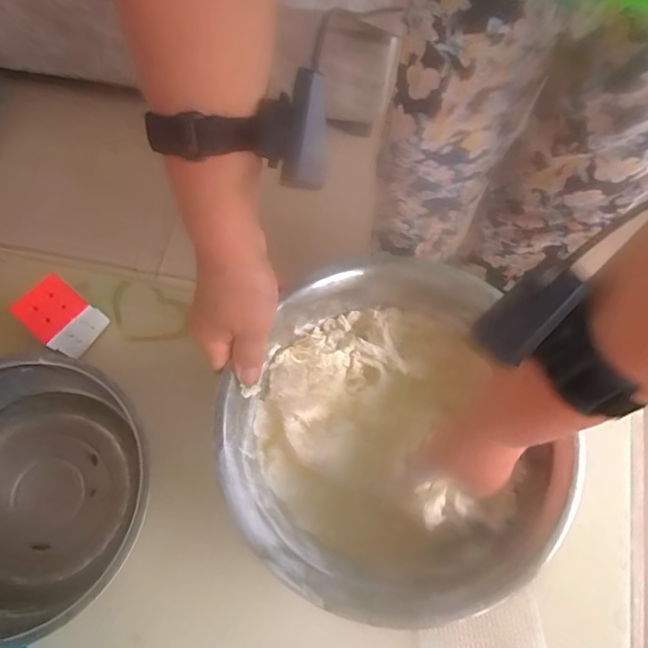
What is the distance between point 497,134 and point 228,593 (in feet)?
1.927

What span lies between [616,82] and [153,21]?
41.6 centimetres

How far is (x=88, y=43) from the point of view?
105.5 cm

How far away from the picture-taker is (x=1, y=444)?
1.577 feet

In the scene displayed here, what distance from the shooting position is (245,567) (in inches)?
19.70

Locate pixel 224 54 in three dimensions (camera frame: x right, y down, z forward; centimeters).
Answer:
(-5.6, -15.0, 28.8)

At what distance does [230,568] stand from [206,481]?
8.8 centimetres

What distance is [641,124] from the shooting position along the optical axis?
1.647 feet

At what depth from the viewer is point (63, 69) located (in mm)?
1124

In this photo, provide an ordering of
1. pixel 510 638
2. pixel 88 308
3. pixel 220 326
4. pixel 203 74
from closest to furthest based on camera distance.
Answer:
pixel 203 74 → pixel 220 326 → pixel 510 638 → pixel 88 308

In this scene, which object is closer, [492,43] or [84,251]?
[492,43]

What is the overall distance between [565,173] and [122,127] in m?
0.927

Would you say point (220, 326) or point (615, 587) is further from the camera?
point (615, 587)

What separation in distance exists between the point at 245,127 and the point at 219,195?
4.7 cm

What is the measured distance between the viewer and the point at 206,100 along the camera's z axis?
0.297m

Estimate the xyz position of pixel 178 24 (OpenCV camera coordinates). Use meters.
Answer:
(-0.077, -0.158, 0.273)

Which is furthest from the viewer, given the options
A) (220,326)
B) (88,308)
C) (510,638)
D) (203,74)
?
(88,308)

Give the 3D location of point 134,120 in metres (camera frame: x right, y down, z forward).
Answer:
(-0.417, -0.449, 1.136)

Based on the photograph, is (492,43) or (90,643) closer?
(90,643)

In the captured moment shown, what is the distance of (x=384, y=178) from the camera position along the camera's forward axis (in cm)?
72.2

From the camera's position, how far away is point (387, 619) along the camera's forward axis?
0.347 meters

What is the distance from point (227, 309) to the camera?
379mm

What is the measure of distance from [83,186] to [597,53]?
0.988m
